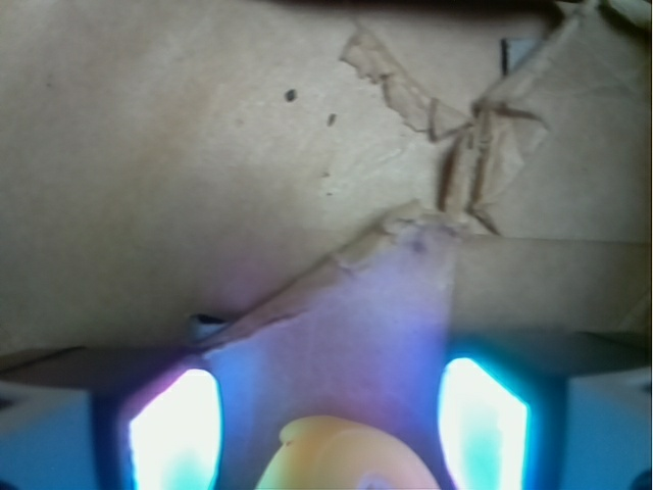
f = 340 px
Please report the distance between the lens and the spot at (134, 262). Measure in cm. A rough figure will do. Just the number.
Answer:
6
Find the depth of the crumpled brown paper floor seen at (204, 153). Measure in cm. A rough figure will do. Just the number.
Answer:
6
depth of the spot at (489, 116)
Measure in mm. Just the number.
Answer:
59
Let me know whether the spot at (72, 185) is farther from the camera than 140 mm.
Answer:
No
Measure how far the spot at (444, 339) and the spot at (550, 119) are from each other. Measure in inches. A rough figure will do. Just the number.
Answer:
2
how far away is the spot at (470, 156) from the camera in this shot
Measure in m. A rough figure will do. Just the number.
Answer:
0.06
